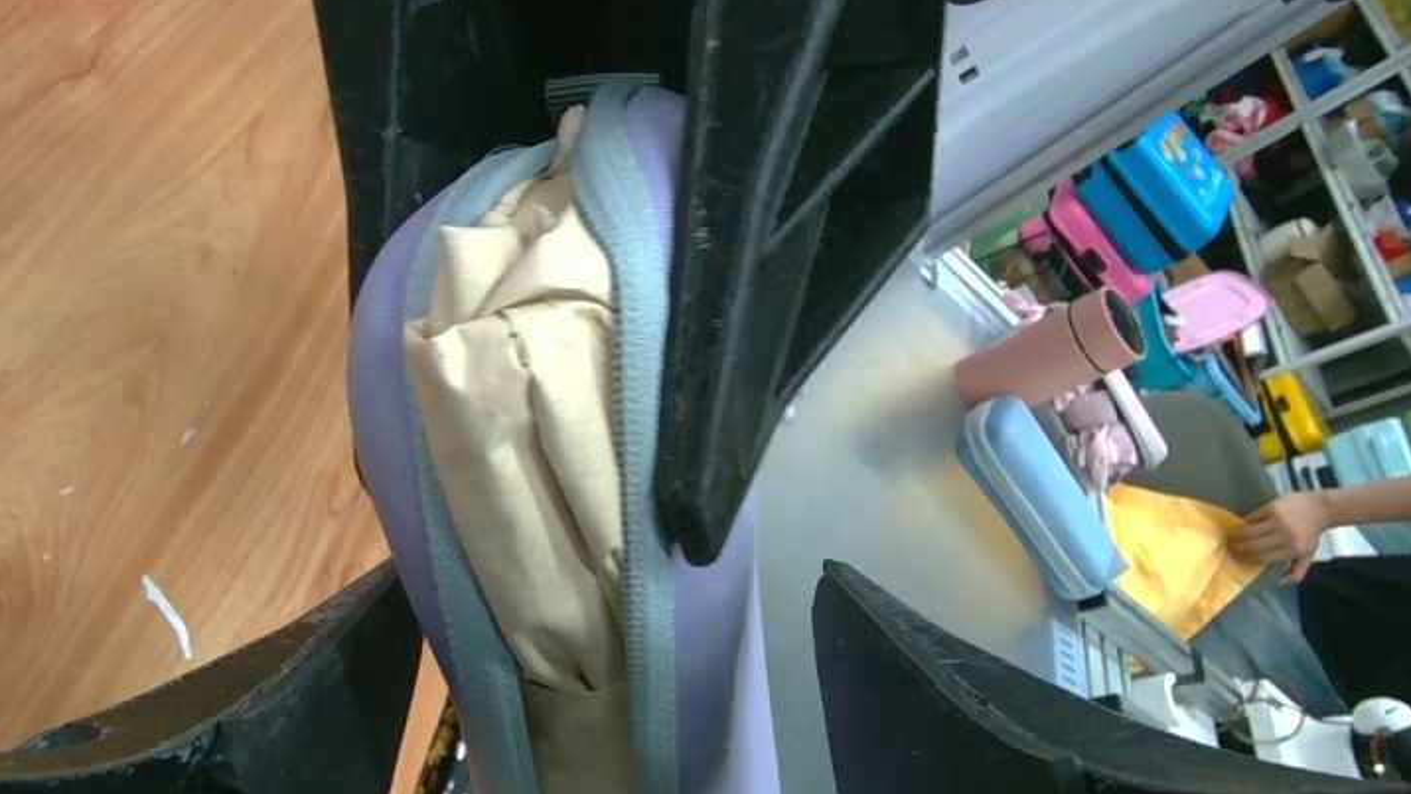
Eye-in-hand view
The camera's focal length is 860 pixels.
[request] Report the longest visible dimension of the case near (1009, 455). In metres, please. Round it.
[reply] Approximately 0.19 metres.
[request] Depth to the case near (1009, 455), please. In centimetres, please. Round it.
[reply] The case near (1009, 455) sits about 68 centimetres away.
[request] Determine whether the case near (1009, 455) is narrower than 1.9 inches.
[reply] No
